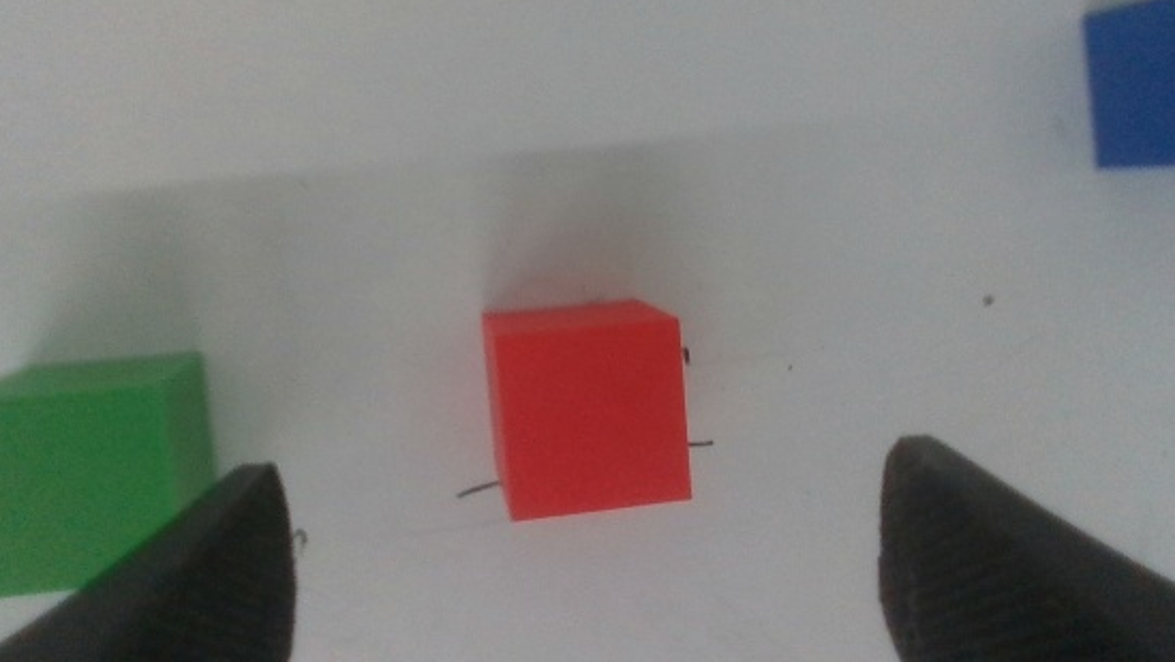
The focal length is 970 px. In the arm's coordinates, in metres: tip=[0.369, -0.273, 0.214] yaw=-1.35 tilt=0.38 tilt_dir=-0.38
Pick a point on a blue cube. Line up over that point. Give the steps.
Blue cube: at (1167, 71)
Where the gripper would land: (456, 354)
Gap right in the image ≈ 0.216 m
Gap up in the image ≈ 0.079 m
Image right, in the arm's axes = (cos(yaw), sin(yaw)) = (cos(-1.35), sin(-1.35)) = (0.219, -0.976)
Image up, in the arm's axes = (-sin(yaw), cos(yaw)) = (0.976, 0.219)
Move = gap right * image right + gap up * image up = 0.216 * (0.219, -0.976) + 0.079 * (0.976, 0.219) = (0.124, -0.194) m
Goal = tip + move = (0.369, -0.273) + (0.124, -0.194) = (0.493, -0.467) m
Length of the move = sqrt(0.124^2 + (-0.194)^2) = 0.230 m
Lined up before the move (within 0.02 m)? 0.230 >= 0.02, so no
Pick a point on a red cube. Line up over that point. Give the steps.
Red cube: at (587, 405)
Where the gripper would land: (456, 354)
Gap right in the image ≈ 0.026 m
Gap up in the image ≈ -0.007 m
Image right, in the arm's axes = (cos(yaw), sin(yaw)) = (cos(-1.35), sin(-1.35)) = (0.219, -0.976)
Image up, in the arm's axes = (-sin(yaw), cos(yaw)) = (0.976, 0.219)
Move = gap right * image right + gap up * image up = 0.026 * (0.219, -0.976) + (-0.007) * (0.976, 0.219) = (-0.001, -0.027) m
Goal = tip + move = (0.369, -0.273) + (-0.001, -0.027) = (0.368, -0.300) m
Length of the move = sqrt((-0.001)^2 + (-0.027)^2) = 0.027 m
Lined up before the move (within 0.02 m)? 0.027 >= 0.02, so no
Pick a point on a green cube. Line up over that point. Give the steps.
Green cube: at (82, 470)
Where the gripper would land: (456, 354)
Gap right in the image ≈ -0.094 m
Gap up in the image ≈ -0.016 m
Image right, in the arm's axes = (cos(yaw), sin(yaw)) = (cos(-1.35), sin(-1.35)) = (0.219, -0.976)
Image up, in the arm's axes = (-sin(yaw), cos(yaw)) = (0.976, 0.219)
Move = gap right * image right + gap up * image up = -0.094 * (0.219, -0.976) + (-0.016) * (0.976, 0.219) = (-0.036, 0.088) m
Goal = tip + move = (0.369, -0.273) + (-0.036, 0.088) = (0.333, -0.185) m
Length of the move = sqrt((-0.036)^2 + 0.088^2) = 0.095 m
Lined up before the move (within 0.02 m)? 0.095 >= 0.02, so no
